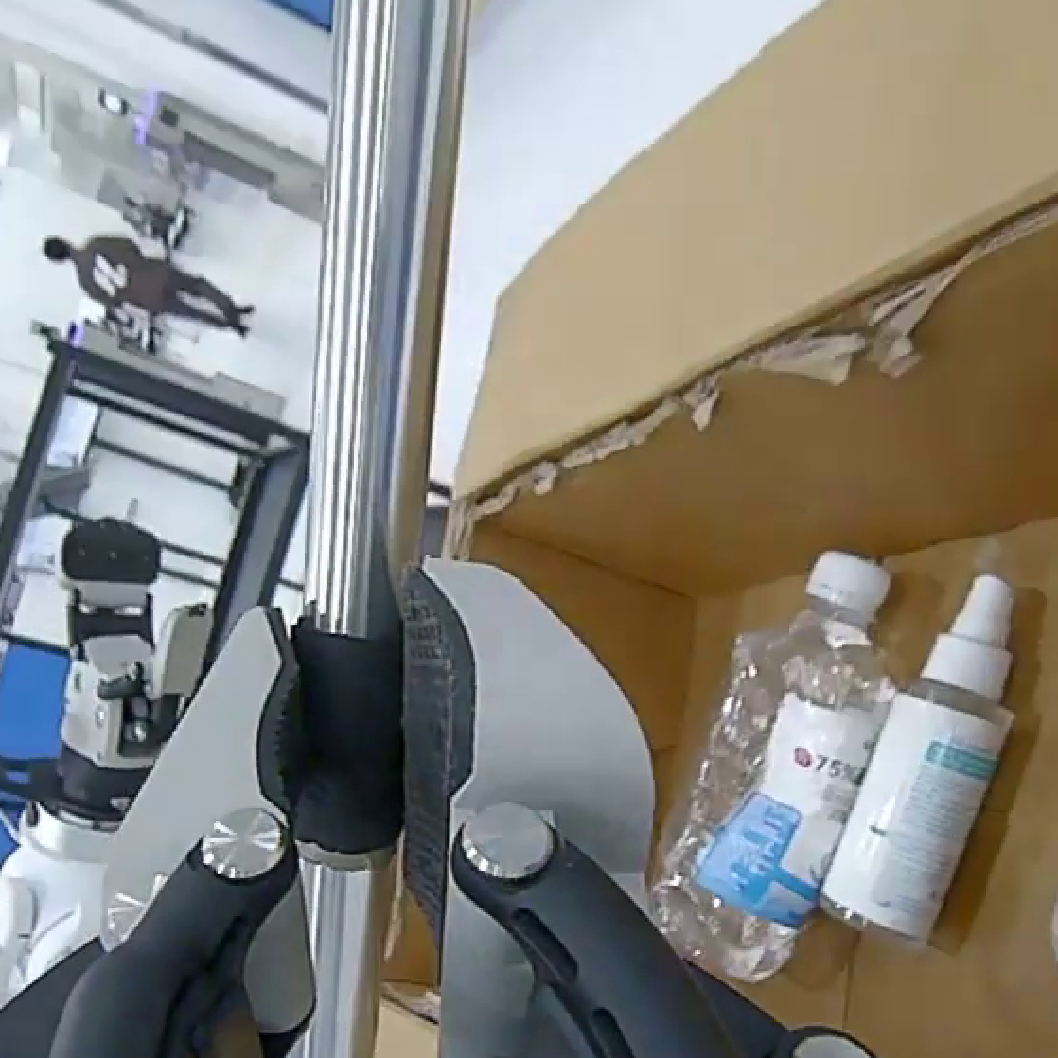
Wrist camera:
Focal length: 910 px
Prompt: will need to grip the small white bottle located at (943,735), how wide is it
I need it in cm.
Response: 3.9

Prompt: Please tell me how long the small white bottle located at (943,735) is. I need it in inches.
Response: 5.2

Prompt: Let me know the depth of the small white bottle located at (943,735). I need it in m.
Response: 0.309

